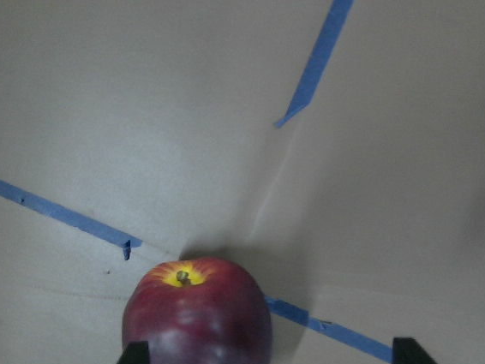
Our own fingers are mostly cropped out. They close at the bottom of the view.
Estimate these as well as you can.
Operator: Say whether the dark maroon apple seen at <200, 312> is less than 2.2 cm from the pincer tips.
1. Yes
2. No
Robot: 2
